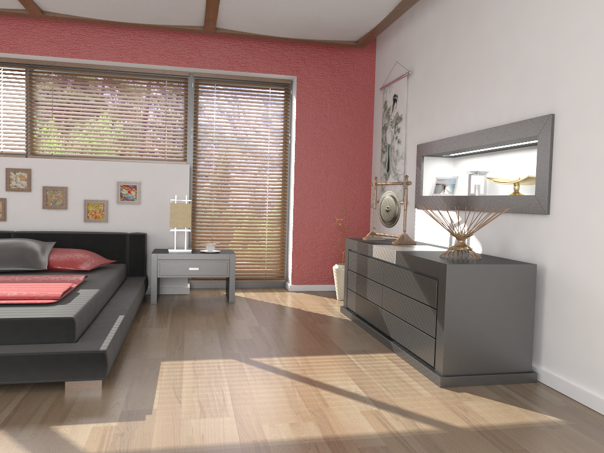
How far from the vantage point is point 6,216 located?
178 inches

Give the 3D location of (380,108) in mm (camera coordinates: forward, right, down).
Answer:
(5087, 760, -1150)

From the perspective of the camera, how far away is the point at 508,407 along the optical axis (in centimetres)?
234

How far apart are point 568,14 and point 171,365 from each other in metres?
2.68

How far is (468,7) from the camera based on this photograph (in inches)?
138

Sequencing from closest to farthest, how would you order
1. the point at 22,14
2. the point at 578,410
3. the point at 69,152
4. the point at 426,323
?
the point at 578,410 → the point at 426,323 → the point at 22,14 → the point at 69,152

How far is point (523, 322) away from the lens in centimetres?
266

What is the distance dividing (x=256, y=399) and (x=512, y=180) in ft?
6.29

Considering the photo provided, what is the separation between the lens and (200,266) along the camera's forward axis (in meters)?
4.45

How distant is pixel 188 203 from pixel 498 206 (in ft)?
9.24

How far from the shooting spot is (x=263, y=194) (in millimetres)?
5249

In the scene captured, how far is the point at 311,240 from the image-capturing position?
5.19m

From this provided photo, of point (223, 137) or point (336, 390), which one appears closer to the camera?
point (336, 390)

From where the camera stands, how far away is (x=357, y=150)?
5.24m

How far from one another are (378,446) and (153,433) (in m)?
0.85

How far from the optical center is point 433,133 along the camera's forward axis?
395cm

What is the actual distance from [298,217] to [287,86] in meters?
1.33

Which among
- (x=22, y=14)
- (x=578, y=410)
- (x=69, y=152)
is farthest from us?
(x=69, y=152)

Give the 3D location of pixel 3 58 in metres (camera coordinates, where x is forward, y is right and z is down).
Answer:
(4.67, -2.67, -1.50)

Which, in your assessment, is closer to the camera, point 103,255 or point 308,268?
point 103,255

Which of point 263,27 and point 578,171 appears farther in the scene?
point 263,27

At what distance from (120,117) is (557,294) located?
13.3 ft

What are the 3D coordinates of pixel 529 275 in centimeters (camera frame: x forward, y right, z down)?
(266, 116, 25)
